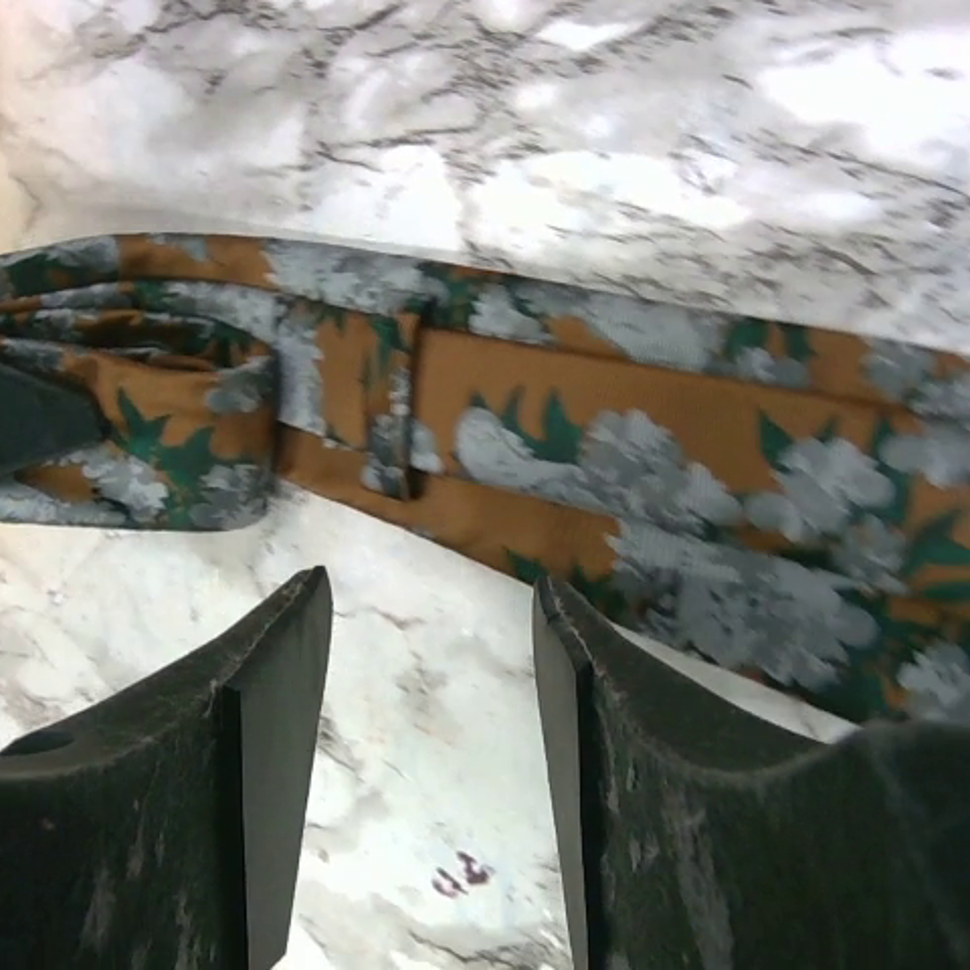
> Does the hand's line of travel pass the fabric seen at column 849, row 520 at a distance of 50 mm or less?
No.
